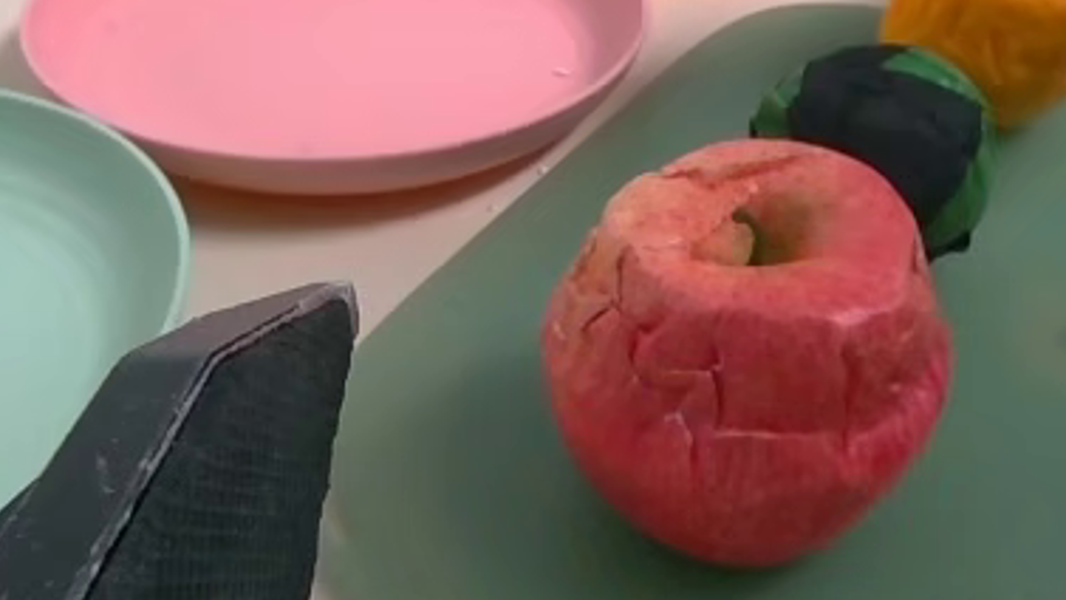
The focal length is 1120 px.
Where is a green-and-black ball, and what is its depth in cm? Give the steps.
Location: (897, 108)
Opposite edges: (807, 67), (988, 193)
Size in pixels = sqrt((988 - 807)^2 + (193 - 67)^2) = 221 px
Actual size: about 5.4 cm
Depth = focal length * actual size / size in pixels = 1120 * 5.4 / 221 = 27.4 cm
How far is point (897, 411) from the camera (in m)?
0.194
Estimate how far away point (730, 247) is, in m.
0.202
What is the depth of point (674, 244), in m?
0.195
